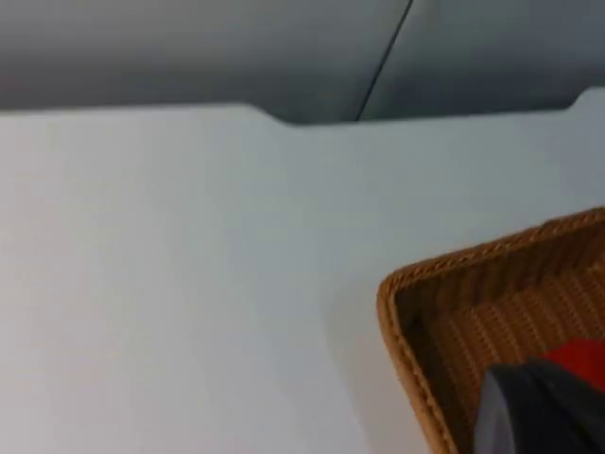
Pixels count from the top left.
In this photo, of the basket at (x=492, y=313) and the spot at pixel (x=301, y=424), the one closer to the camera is the spot at pixel (x=301, y=424).
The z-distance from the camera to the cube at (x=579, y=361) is 19.8 inches.
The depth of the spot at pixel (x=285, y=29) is 21.5 inches.
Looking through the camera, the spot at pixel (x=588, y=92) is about 26.9 inches away.
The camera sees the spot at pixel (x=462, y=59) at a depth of 25.3 inches.
